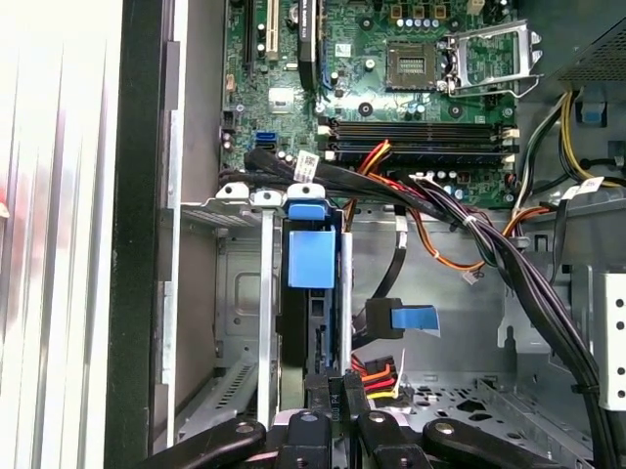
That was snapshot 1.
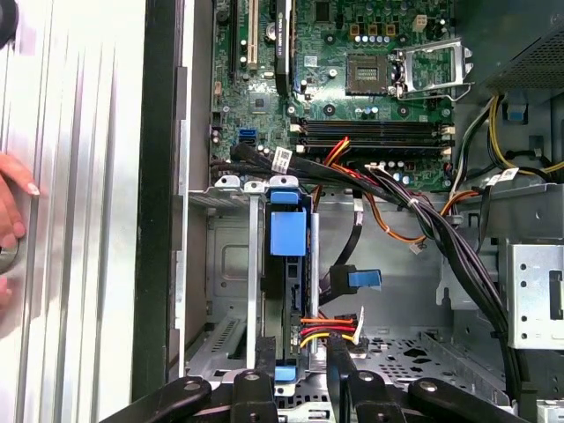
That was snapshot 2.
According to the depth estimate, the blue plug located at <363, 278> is 0.162 m from the camera.
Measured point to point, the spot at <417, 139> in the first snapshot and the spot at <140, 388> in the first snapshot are 0.262 m apart.
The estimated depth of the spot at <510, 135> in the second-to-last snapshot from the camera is 0.301 m.
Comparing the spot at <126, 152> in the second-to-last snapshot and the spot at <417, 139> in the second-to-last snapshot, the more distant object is the spot at <417, 139> in the second-to-last snapshot.
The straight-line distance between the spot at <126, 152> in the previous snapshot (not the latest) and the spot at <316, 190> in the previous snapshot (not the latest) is 0.084 m.
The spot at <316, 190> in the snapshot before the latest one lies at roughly 0.178 m from the camera.
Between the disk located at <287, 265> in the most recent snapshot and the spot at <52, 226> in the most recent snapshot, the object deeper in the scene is the spot at <52, 226> in the most recent snapshot.
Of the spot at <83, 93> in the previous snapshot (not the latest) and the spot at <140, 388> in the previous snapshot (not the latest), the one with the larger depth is the spot at <83, 93> in the previous snapshot (not the latest).
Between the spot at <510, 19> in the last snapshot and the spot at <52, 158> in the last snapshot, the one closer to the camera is the spot at <510, 19> in the last snapshot.
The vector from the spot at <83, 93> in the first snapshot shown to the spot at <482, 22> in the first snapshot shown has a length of 0.353 m.
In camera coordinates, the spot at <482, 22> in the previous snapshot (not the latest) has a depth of 0.323 m.
